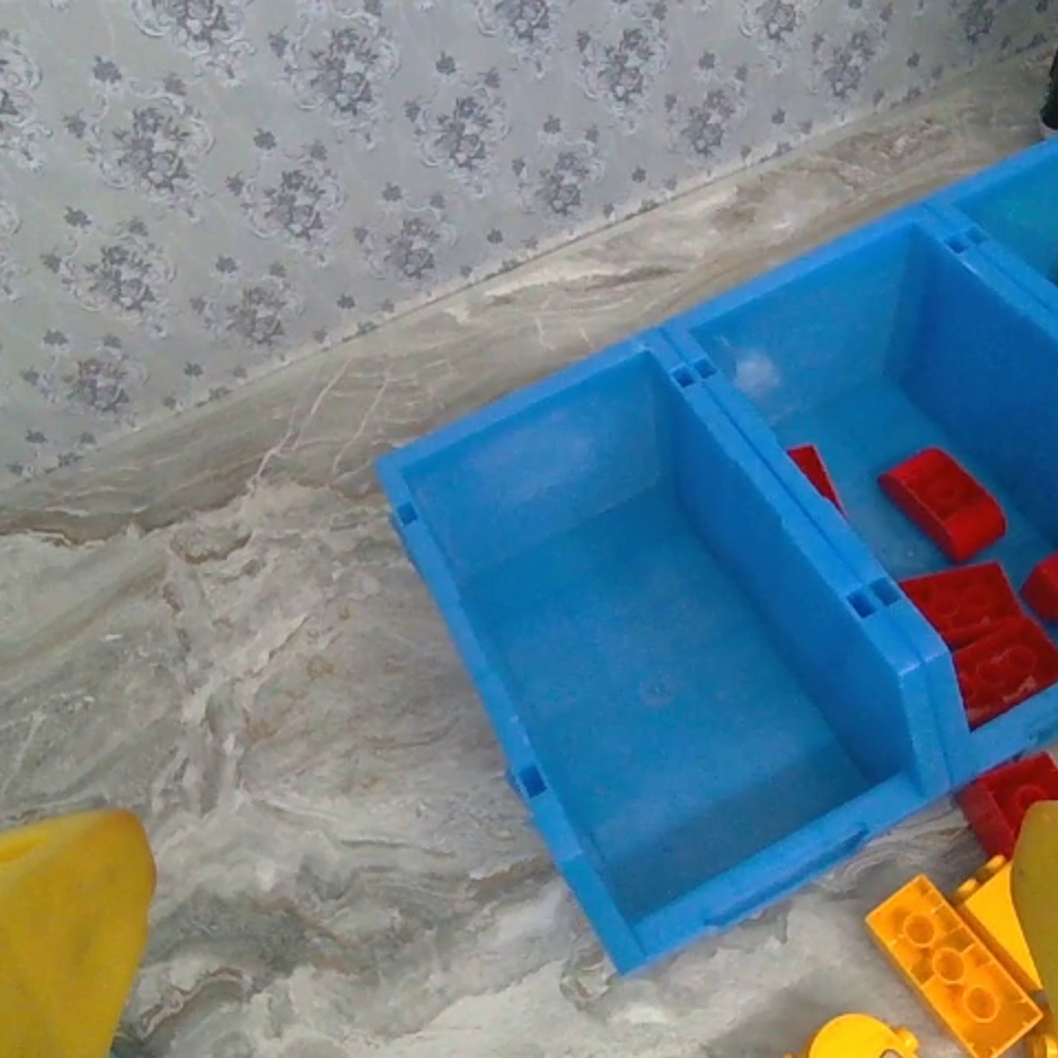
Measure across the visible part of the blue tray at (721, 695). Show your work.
True size ≈ 24.7 cm
Edges: (789, 266), (1021, 753)
Size in the image = √((1021 - 789)² + (753 - 266)²) = 539 px
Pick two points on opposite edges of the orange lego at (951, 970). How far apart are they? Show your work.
True size ≈ 3.3 cm
Edges: (922, 996), (984, 943)
Size in the image = √((984 - 922)² + (996 - 943)²) = 82 px
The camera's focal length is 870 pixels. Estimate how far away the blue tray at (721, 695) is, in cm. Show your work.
Distance = focal length × true size / size in the image = 870 × 24.7 / 539 = 39.9 cm
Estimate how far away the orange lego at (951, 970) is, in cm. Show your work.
Distance = focal length × true size / size in the image = 870 × 3.3 / 82 = 35.0 cm
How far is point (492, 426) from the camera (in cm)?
41.0
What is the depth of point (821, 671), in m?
0.393
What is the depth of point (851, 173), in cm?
62.2
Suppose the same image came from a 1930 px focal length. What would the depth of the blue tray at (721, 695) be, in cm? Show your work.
Distance = focal length × true size / size in the image = 1930 × 24.7 / 539 = 88.4 cm
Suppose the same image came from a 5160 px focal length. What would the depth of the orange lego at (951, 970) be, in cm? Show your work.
Distance = focal length × true size / size in the image = 5160 × 3.3 / 82 = 207.7 cm
